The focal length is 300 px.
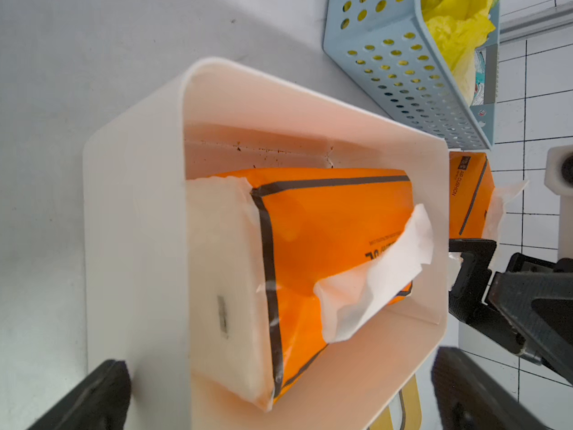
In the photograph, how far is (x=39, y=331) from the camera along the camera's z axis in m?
0.12

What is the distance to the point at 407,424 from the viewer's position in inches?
17.21

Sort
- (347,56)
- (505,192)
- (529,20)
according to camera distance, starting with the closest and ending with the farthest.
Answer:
(347,56) → (505,192) → (529,20)

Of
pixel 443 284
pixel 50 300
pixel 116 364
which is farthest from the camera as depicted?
pixel 443 284

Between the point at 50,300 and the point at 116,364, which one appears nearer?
the point at 116,364

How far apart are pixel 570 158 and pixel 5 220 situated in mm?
309

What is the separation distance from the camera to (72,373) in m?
0.13

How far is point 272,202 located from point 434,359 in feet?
1.59

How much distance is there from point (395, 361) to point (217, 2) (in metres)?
0.23

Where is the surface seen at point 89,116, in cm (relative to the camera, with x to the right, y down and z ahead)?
(-9.0, -4.2, 13.0)

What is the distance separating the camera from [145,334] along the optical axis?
0.09 m

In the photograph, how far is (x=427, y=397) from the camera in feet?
1.66

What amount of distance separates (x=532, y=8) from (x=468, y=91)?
443 millimetres

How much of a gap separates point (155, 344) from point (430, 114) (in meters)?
0.34

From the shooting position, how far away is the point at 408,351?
212 millimetres

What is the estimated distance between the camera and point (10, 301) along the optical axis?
4.49 inches

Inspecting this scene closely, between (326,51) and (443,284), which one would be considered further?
(326,51)

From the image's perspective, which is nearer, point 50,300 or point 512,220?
point 50,300

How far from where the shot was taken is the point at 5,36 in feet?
0.35

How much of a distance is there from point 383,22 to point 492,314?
0.22 meters

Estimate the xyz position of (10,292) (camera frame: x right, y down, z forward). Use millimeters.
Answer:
(-109, 28, 114)

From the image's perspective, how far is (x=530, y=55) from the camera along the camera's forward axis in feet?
2.08

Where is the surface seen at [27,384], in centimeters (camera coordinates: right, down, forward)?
(-10.6, 6.4, 12.0)
